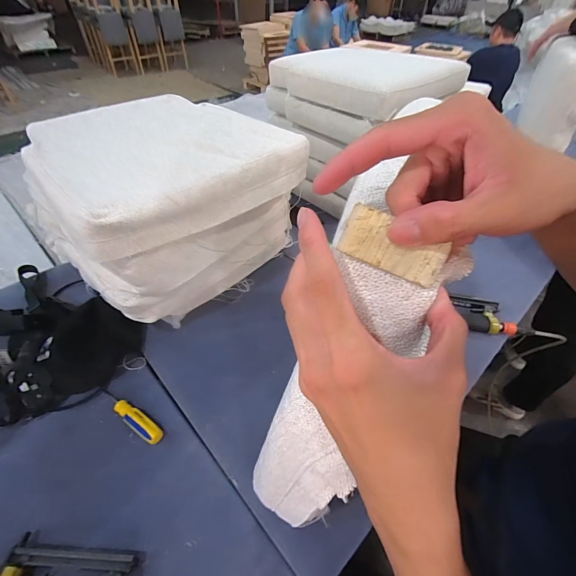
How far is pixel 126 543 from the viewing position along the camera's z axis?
0.492 m

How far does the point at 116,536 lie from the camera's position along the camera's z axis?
49.6 cm

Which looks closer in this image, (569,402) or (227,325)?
(227,325)

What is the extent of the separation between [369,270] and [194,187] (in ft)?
1.538

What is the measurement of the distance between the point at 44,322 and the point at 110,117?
0.518 m

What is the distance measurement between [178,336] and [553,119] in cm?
106.8

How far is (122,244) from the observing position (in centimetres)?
52.6

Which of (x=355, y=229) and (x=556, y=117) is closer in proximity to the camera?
(x=355, y=229)

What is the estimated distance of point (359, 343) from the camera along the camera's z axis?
15.0 centimetres

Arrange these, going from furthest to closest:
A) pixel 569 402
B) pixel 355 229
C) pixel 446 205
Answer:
1. pixel 569 402
2. pixel 355 229
3. pixel 446 205

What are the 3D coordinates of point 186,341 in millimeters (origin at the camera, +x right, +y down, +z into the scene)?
(-240, 127, 741)

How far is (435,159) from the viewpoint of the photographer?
0.176m

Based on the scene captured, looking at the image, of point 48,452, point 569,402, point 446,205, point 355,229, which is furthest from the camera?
point 569,402

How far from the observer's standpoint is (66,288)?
0.860 metres

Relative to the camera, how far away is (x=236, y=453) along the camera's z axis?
58.0 centimetres

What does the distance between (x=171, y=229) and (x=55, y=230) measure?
1.097ft

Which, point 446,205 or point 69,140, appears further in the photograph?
point 69,140

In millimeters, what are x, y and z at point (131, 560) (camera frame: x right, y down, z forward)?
(-230, 401, 459)

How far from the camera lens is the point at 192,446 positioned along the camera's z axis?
59.7cm

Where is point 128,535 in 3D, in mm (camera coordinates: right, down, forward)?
(-256, 397, 500)

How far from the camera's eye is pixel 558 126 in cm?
77.9

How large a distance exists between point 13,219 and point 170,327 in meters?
1.146

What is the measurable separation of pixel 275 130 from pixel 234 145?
135mm
